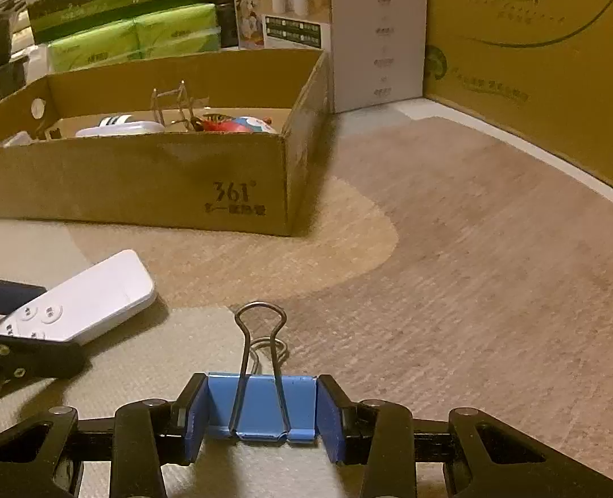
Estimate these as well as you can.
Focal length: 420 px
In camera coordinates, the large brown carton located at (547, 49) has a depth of 12.4 in.
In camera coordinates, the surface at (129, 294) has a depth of 7.4 in.
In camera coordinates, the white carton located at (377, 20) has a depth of 14.9 in.
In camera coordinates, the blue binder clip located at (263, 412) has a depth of 5.2 in.
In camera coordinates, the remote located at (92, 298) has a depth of 7.3 in.
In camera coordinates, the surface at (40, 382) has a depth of 6.6 in.
